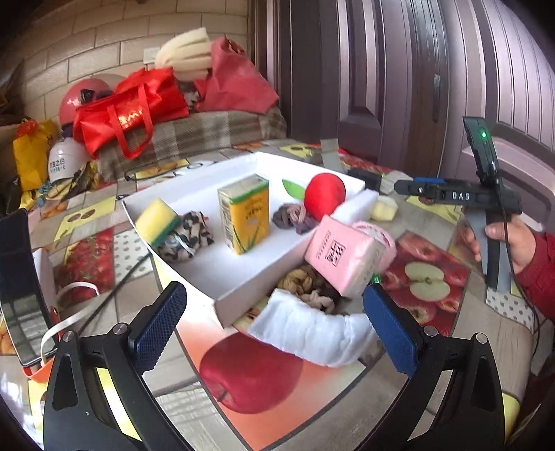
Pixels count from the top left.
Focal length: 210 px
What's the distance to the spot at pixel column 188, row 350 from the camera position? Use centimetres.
Approximately 13.7 centimetres
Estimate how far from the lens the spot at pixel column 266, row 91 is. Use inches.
Approximately 26.2 inches
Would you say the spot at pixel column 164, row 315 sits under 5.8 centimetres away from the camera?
Nope
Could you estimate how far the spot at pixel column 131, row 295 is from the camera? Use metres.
Approximately 0.176 metres
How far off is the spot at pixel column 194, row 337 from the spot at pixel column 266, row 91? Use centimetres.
Approximately 78.1 centimetres
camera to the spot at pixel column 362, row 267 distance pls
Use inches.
Approximately 5.9 inches
